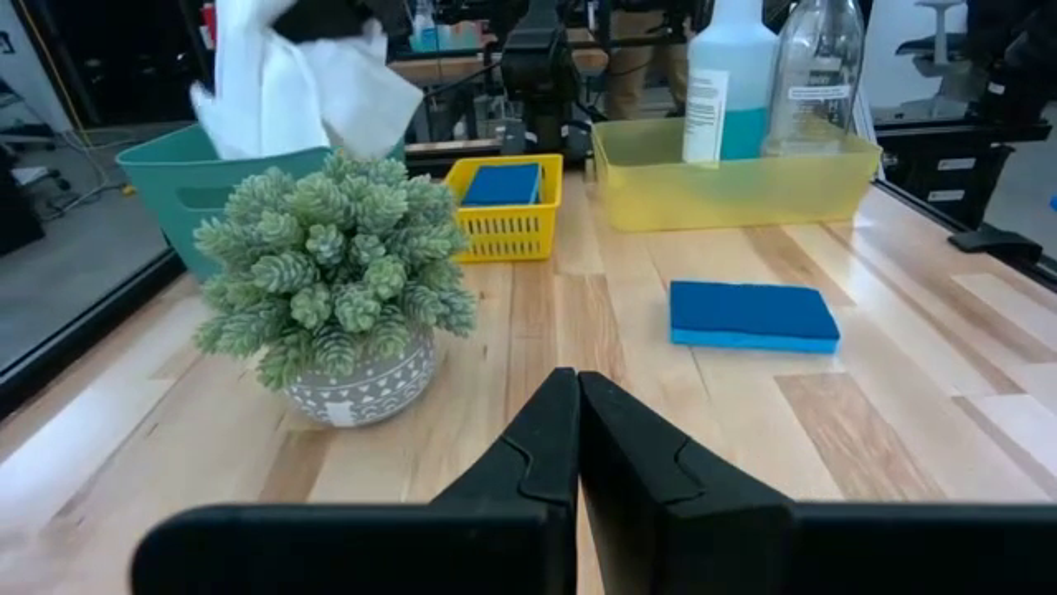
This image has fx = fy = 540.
1. Give an estimate of the overall length of the blue sponge near (739, 316).
0.105 m
2. How far into the scene is the white cloth near (314, 93), counting from the camera?
0.440 m
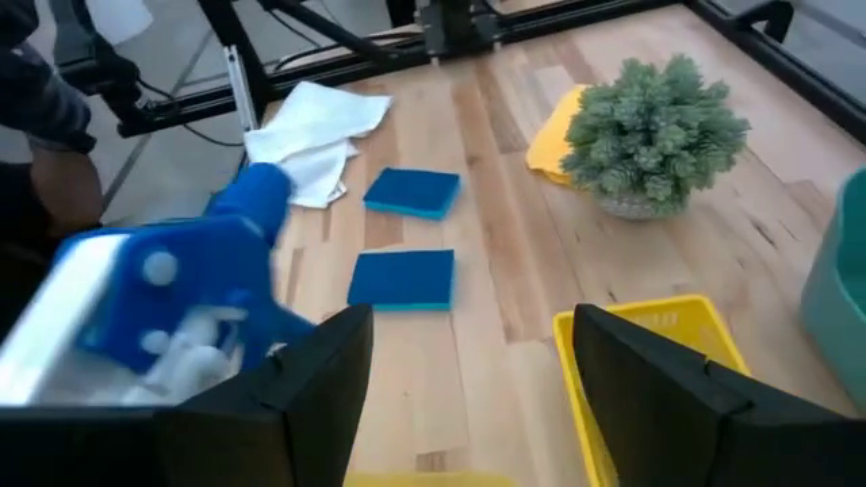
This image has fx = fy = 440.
3. How far into the scene is the white cloth near (326, 115), counting from the camera?
0.660 m
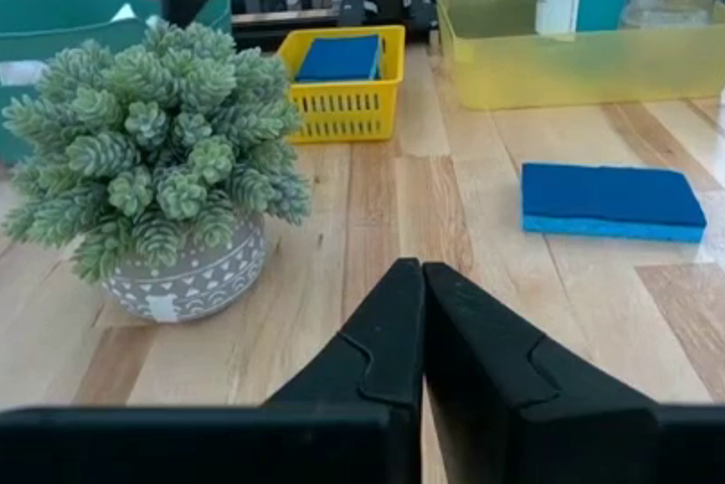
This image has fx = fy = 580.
4. How far into the scene is the blue sponge near (617, 202), counting from the camera?
0.359 m
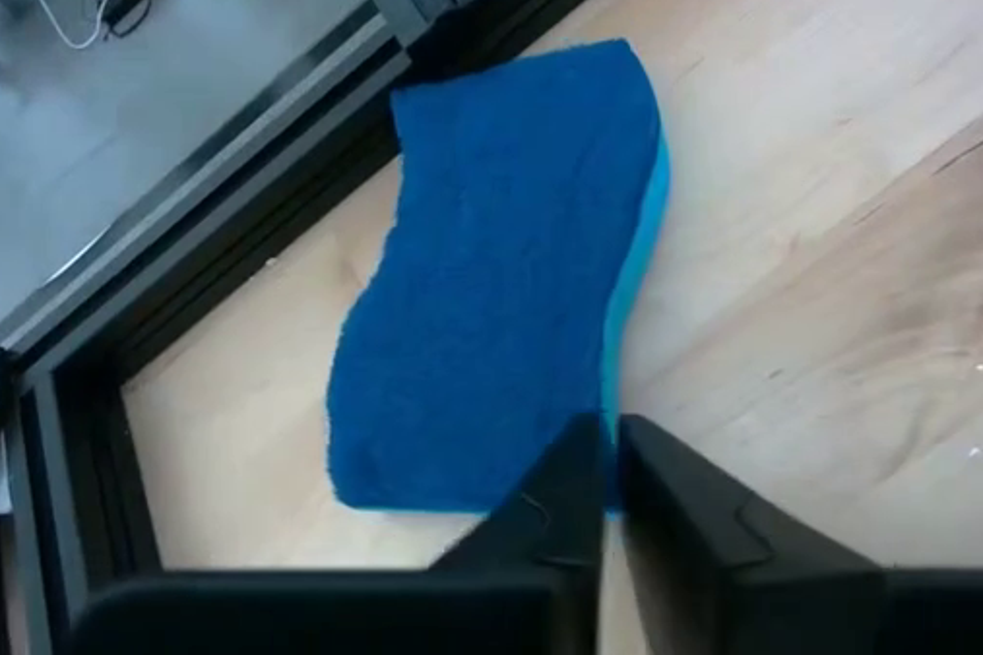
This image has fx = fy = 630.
5. How far into the scene is the blue sponge near (481, 334), counting from the camera?
0.131 m
